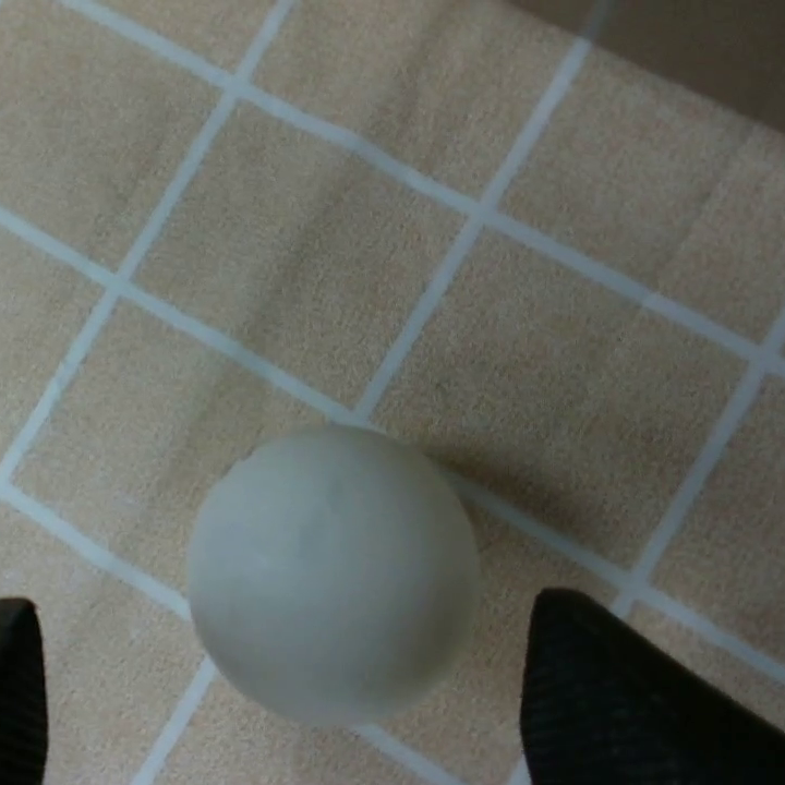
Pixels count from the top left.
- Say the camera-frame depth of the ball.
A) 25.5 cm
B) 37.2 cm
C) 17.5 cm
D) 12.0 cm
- D) 12.0 cm
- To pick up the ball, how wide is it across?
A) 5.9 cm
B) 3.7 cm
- B) 3.7 cm
